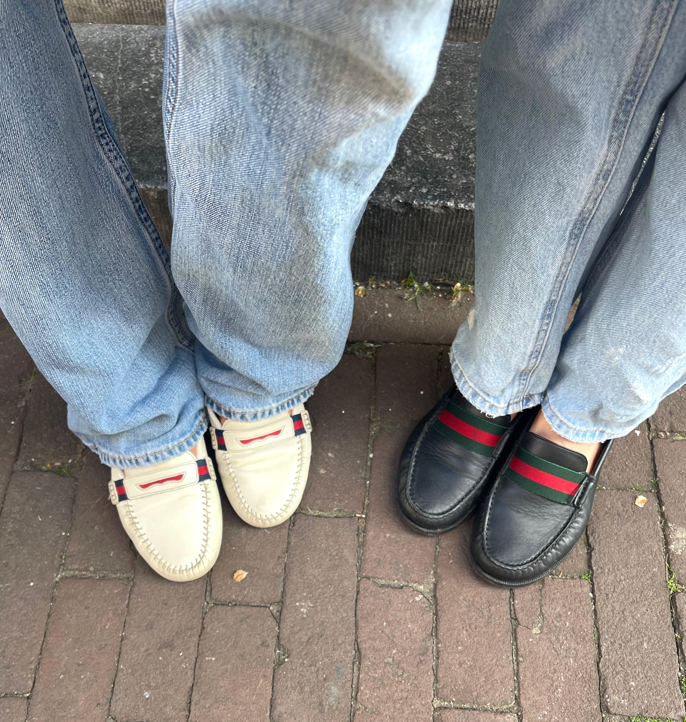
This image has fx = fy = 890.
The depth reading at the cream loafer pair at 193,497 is 88 cm.
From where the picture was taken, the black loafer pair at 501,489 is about 88 cm away.
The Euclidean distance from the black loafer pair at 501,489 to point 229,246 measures 37 cm.
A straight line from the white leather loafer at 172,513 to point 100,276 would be 25 cm long.
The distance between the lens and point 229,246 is 70 cm.
